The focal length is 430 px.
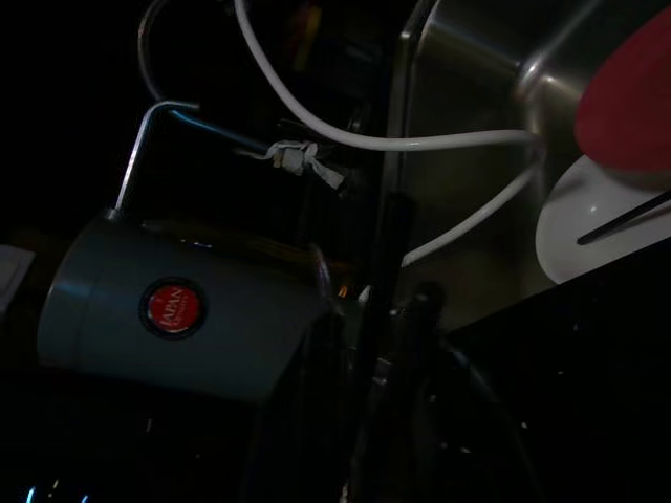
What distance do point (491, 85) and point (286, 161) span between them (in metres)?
0.29

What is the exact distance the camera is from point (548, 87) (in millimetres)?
538

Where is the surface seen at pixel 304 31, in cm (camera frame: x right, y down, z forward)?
(-4.8, -30.5, 59.0)

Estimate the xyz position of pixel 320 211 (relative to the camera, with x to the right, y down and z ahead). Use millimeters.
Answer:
(-24, -52, 557)

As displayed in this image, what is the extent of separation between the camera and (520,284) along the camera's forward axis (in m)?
0.44

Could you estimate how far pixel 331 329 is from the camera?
9.0 cm

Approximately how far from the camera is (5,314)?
41.4cm

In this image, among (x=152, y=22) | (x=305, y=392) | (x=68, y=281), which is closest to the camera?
(x=305, y=392)

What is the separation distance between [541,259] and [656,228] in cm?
9.5

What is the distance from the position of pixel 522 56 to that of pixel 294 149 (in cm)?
32.5

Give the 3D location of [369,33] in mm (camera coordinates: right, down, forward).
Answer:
(45, -319, 622)

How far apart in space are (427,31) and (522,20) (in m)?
0.12

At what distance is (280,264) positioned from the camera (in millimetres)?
416

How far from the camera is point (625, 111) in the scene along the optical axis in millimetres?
372

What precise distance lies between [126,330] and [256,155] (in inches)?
11.09

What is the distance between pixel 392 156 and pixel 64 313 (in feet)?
1.13

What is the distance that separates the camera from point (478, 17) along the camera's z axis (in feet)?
1.75

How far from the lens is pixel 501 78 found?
556 millimetres

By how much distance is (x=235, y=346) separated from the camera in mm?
327

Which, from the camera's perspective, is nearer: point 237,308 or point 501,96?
point 237,308

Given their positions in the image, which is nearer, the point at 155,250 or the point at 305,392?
the point at 305,392

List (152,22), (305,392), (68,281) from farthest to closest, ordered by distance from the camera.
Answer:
(152,22) → (68,281) → (305,392)

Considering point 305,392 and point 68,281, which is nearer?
point 305,392
